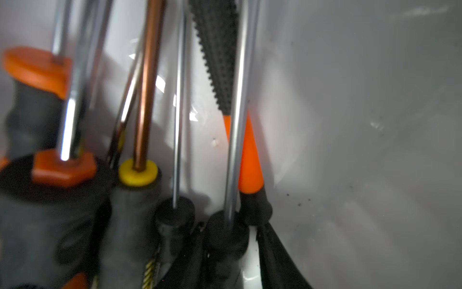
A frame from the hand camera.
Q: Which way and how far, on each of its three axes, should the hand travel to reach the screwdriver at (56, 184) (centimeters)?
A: Left by 5.2cm, up by 5.6cm and back by 2.5cm
